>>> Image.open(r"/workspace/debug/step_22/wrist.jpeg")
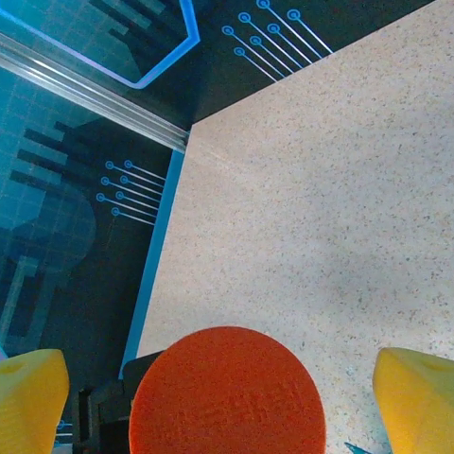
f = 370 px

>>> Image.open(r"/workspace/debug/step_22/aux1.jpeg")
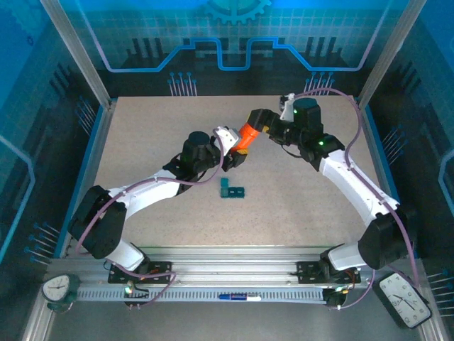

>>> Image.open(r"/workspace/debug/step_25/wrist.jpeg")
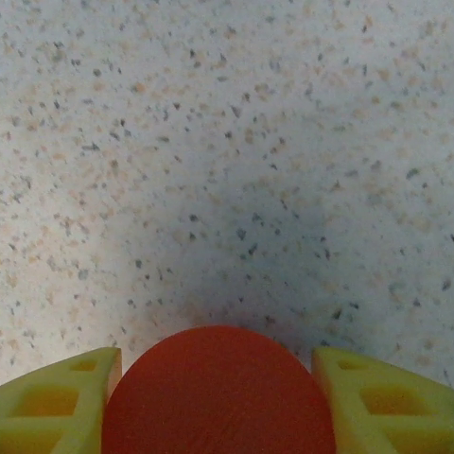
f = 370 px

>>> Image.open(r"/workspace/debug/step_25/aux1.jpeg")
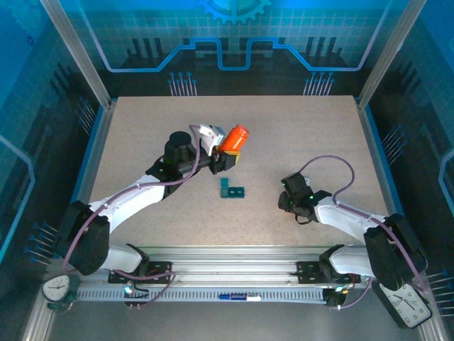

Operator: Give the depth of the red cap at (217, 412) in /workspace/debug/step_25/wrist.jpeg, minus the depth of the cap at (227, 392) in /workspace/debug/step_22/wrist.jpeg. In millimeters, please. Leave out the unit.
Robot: -26
